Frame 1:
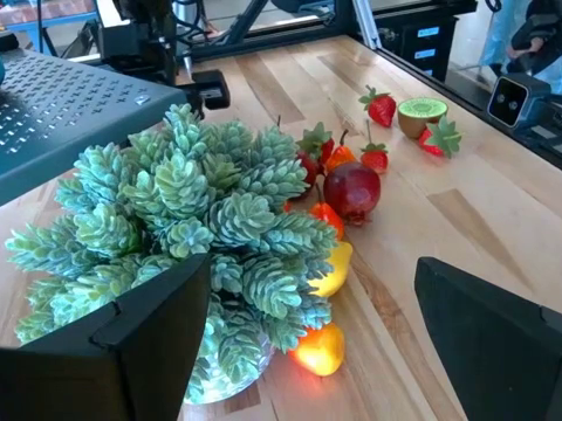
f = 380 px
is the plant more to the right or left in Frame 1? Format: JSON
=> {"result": "left"}
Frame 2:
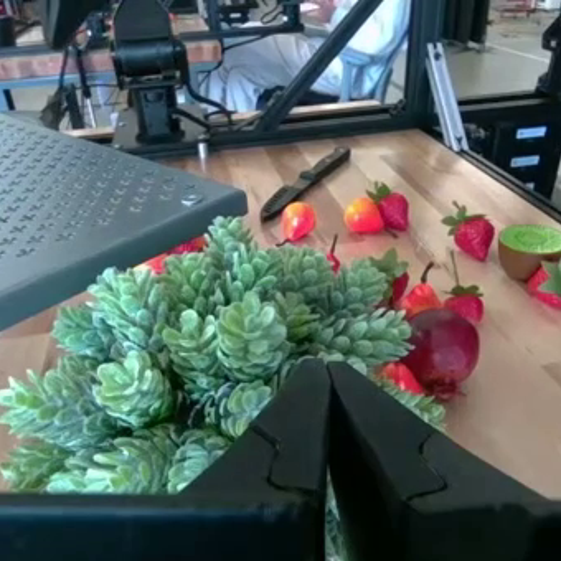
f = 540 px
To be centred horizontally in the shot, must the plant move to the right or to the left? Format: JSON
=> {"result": "right"}
